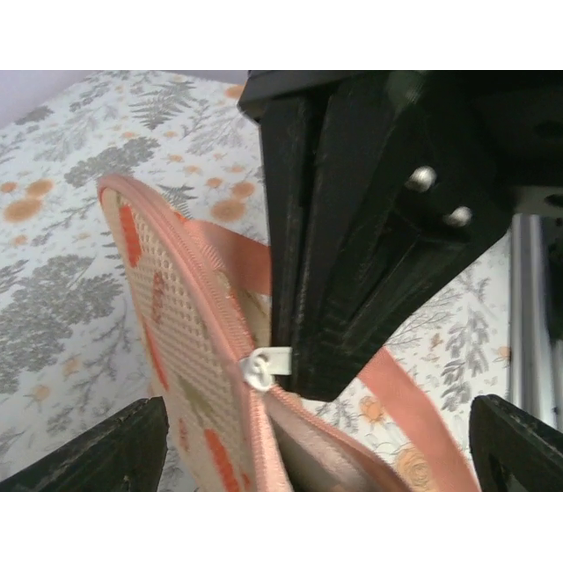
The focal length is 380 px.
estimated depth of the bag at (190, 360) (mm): 124
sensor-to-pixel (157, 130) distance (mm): 564
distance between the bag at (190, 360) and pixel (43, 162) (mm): 520
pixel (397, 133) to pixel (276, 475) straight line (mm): 83
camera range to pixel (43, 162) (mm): 520
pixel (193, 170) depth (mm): 502
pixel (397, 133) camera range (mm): 75
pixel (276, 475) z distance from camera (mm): 94
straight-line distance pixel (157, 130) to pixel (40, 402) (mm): 402
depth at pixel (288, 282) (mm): 101
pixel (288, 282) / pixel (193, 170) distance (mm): 441
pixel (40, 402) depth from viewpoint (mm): 315
